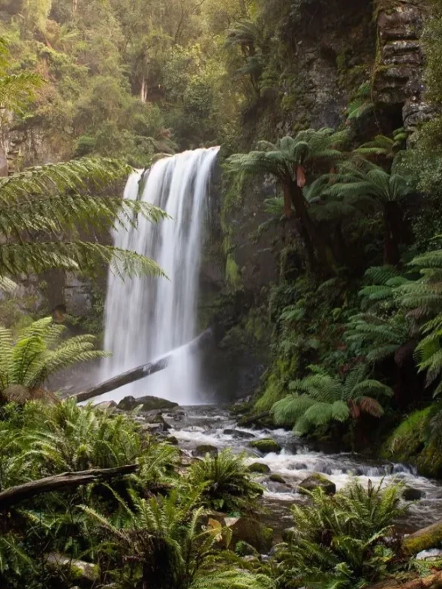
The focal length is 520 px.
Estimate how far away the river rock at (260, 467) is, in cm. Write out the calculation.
Opposite edges: (247, 467), (270, 469)
Real size ≈ 27.3 cm
Apparent size = sqrt((270 - 247)^2 + (469 - 467)^2) = 23 px
Depth = focal length * real size / apparent size = 520 * 27.3 / 23 = 617.2 cm
